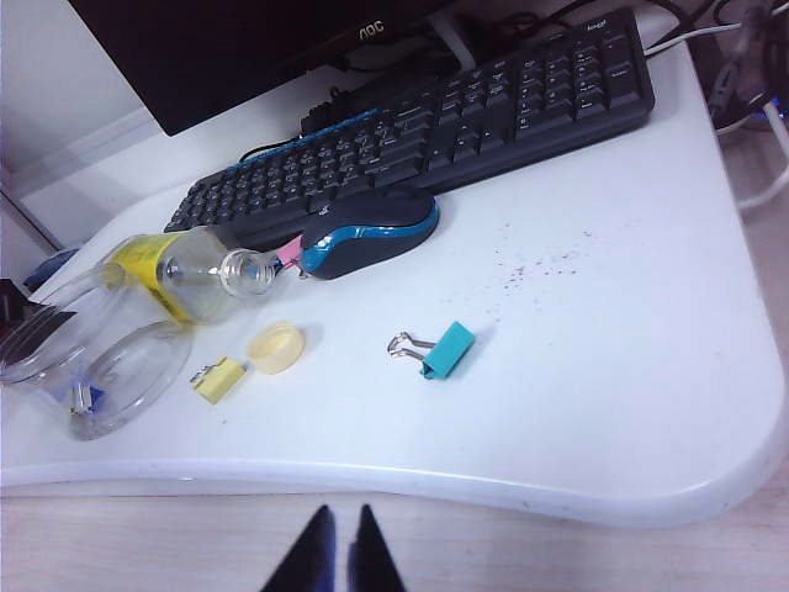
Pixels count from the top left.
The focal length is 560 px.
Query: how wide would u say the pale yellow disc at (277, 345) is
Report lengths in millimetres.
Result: Roughly 33 millimetres.
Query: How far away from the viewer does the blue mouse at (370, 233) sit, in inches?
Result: Roughly 13.5 inches.
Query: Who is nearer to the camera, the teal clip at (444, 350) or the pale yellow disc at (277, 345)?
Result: The teal clip.
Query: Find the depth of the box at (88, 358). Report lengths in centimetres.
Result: Roughly 33.3 centimetres.
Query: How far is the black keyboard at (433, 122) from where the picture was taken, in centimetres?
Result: Roughly 42.5 centimetres.
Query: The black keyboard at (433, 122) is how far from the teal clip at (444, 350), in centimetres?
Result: Roughly 23.7 centimetres.
